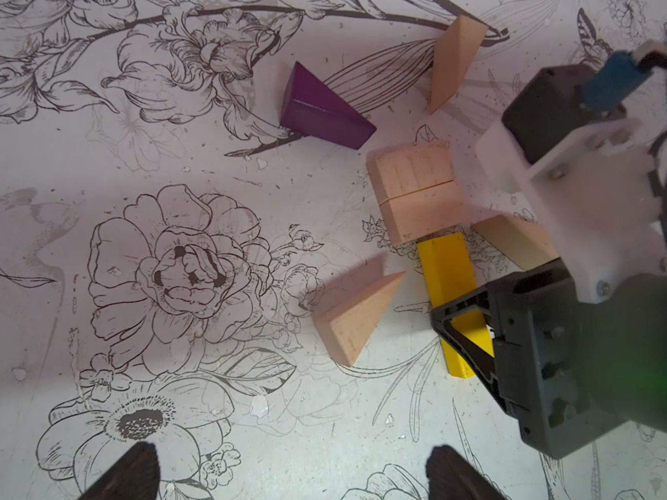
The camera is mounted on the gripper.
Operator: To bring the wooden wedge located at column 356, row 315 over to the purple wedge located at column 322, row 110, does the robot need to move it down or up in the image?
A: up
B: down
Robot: A
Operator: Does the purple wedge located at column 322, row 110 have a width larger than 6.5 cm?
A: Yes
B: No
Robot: B
